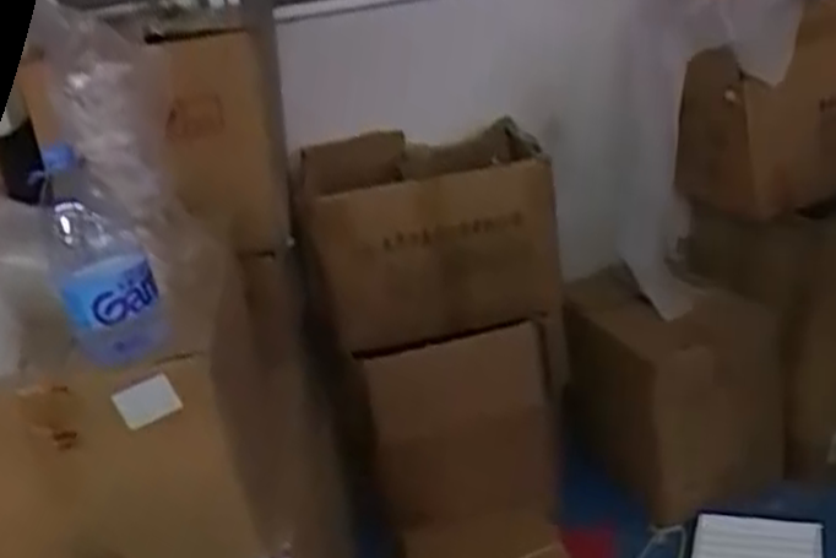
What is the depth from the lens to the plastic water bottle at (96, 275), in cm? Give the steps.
Edges: (65, 162), (132, 361)
Actual size across the line of sight ≈ 26.1 cm
Apparent size = √((132 - 65)² + (361 - 162)²) = 210 px
Focal length ≈ 970 px
Depth = focal length × actual size / apparent size = 970 × 26.1 / 210 = 120.6 cm
